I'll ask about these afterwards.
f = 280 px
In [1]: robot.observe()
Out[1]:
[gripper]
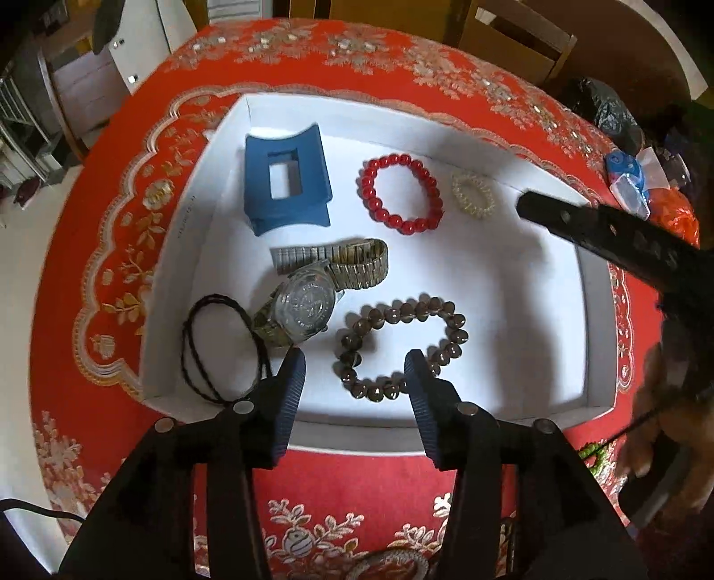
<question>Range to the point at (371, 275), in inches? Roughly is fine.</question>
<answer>6</answer>
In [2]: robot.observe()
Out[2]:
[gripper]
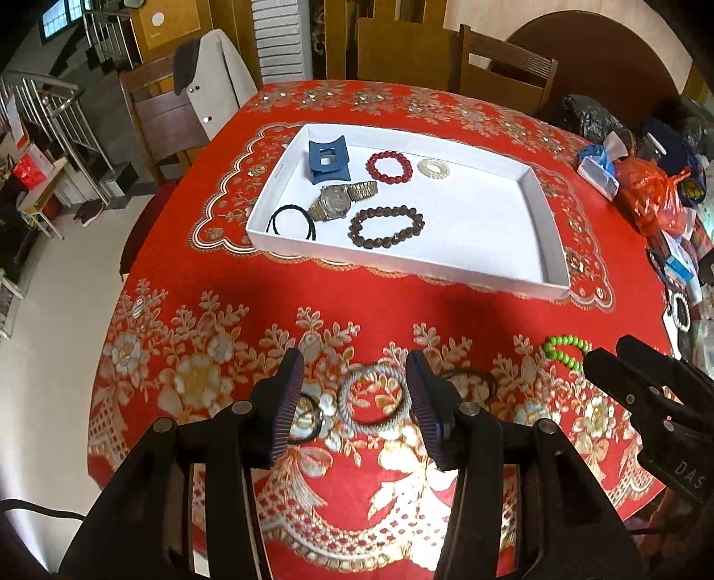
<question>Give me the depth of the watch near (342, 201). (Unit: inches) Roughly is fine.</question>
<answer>11</answer>
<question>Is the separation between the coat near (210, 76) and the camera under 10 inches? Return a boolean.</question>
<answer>False</answer>
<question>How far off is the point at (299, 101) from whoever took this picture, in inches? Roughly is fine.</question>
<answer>17</answer>
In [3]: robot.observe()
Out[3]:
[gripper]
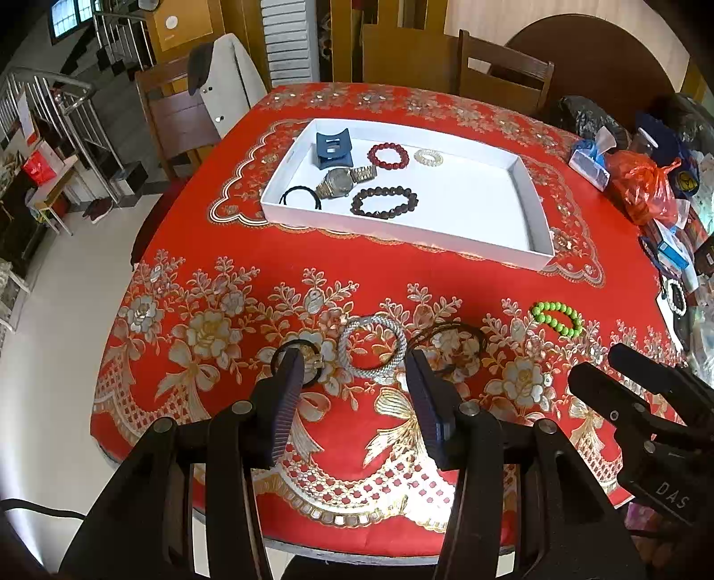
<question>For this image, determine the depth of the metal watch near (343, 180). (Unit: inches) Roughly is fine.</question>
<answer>12</answer>
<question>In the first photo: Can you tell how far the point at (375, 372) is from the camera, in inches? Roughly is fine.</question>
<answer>6</answer>
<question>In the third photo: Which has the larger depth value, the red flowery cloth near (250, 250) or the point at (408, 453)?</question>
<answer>red flowery cloth near (250, 250)</answer>
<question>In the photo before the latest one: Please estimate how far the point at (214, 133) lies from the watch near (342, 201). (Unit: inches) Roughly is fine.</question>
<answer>30</answer>
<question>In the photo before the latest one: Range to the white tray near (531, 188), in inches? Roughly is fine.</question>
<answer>12</answer>
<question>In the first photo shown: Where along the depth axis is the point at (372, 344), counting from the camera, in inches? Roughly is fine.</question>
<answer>6</answer>
